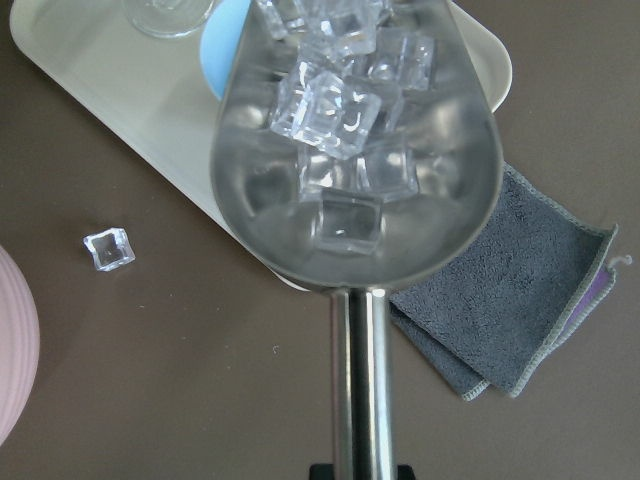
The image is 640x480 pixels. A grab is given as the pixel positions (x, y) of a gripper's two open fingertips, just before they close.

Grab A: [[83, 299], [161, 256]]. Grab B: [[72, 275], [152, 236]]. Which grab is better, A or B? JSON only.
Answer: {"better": "B", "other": "slips"}

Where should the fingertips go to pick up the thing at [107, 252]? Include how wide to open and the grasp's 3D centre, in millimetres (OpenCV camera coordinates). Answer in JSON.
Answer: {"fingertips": [[79, 266], [139, 234]], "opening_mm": 47, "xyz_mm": [-145, 8, 318]}

